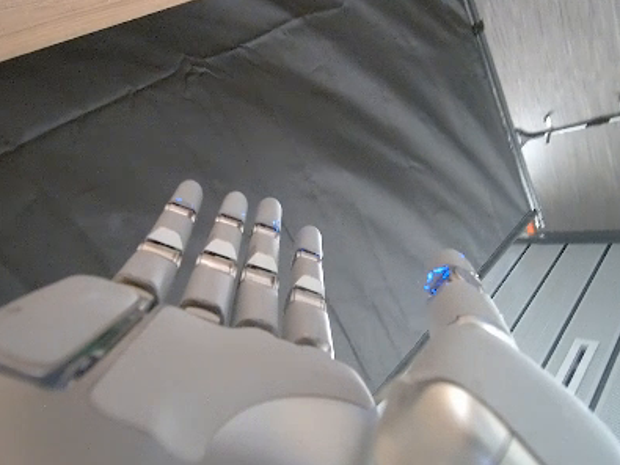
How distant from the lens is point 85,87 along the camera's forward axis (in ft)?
1.70

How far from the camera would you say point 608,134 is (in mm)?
1807

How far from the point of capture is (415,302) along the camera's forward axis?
0.91 m

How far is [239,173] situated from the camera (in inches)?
25.50

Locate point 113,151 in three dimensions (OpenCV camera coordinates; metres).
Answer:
(-0.305, -0.115, 0.530)

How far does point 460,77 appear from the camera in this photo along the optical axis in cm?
104.1

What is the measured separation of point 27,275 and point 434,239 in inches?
34.17

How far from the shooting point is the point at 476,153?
1066mm

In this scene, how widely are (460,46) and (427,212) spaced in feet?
1.56

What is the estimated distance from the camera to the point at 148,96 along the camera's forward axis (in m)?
0.57

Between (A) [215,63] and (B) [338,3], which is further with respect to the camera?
(B) [338,3]

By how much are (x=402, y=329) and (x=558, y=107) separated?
1680mm

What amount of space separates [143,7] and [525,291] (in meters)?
2.18

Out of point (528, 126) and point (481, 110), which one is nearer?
point (481, 110)

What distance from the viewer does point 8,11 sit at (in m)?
0.38

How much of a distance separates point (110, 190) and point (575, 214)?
7.909 ft

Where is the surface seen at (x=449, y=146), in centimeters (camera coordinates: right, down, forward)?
(38.4, -21.7, 100.1)

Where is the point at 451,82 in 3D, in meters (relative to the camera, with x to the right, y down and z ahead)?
(0.393, -0.386, 1.019)

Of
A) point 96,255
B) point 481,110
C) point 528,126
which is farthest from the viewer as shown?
point 528,126

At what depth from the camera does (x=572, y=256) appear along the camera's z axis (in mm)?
2059

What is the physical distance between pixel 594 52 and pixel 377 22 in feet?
4.71

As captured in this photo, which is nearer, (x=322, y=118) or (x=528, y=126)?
(x=322, y=118)

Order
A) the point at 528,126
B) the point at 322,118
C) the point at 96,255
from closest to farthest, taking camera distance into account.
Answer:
the point at 96,255
the point at 322,118
the point at 528,126
